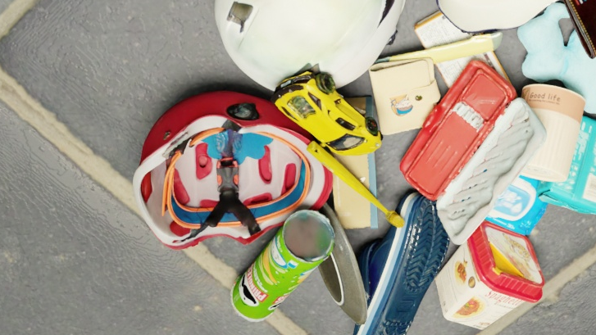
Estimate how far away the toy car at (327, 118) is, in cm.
89.1
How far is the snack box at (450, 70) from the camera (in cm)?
99.2
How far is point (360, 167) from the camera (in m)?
0.976
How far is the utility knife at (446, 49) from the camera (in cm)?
96.1
